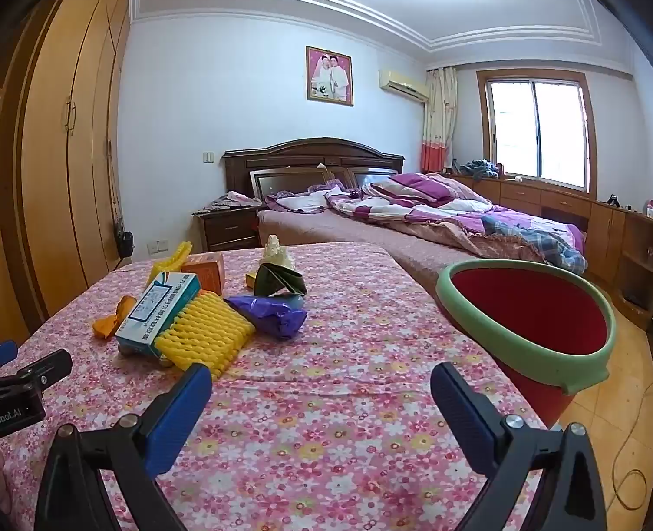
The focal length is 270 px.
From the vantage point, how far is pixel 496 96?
255.6cm

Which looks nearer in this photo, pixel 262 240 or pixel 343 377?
pixel 343 377

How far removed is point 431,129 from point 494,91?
1.200 metres

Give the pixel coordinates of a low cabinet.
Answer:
[601, 222]

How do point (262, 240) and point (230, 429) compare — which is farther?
point (262, 240)

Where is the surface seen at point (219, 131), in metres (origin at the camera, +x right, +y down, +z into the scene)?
(-0.890, -1.151, 1.918)

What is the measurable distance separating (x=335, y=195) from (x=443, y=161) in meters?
2.043

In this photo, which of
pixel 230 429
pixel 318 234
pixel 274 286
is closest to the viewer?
pixel 230 429

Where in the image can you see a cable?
(632, 474)

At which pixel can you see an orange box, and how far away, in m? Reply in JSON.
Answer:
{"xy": [206, 270], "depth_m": 0.302}

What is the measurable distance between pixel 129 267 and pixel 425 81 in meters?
4.138

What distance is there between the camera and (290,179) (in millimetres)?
2262

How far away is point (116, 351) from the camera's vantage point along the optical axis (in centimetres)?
19.3

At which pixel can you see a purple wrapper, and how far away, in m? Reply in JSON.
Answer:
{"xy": [276, 313], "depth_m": 0.212}

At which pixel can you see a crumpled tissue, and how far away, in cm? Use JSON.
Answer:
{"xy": [276, 250], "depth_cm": 35.0}

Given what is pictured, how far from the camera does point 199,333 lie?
0.182 metres

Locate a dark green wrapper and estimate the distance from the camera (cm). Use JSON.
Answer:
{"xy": [278, 280], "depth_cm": 26.7}

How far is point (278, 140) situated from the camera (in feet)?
7.339

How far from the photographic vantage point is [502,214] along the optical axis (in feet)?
5.042

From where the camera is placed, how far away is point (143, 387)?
0.154 m

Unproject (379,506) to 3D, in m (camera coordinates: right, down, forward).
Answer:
(0.026, 0.108, 0.083)

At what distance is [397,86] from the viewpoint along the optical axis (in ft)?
8.781

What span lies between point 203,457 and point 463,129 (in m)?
4.070
